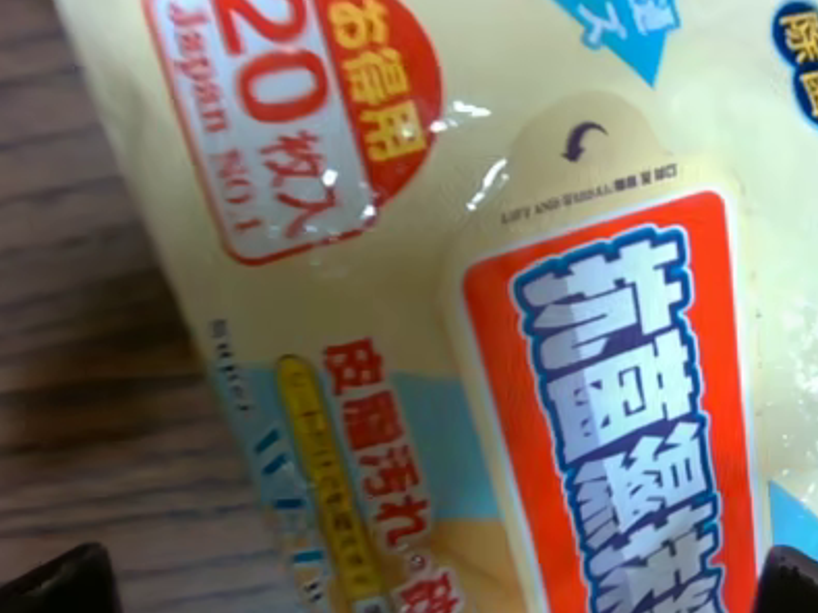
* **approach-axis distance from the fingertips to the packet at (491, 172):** 14 mm.
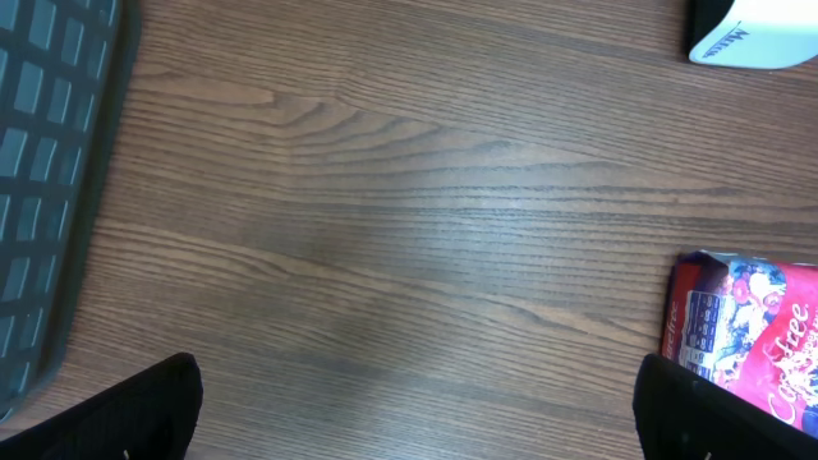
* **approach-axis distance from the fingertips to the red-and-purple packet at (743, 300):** 148 mm.
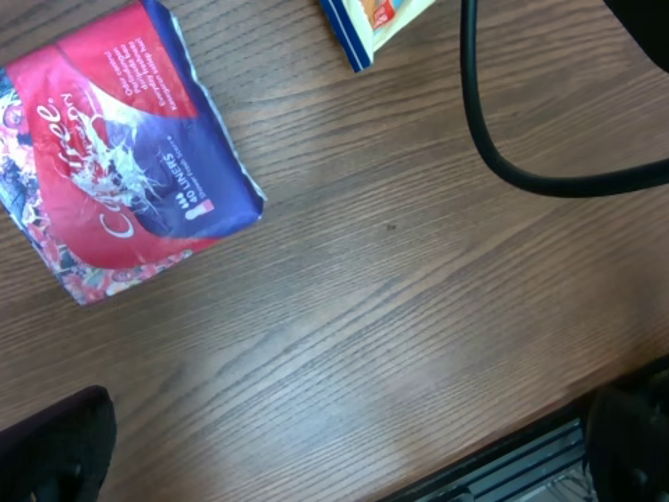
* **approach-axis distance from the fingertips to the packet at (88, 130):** 163 mm.
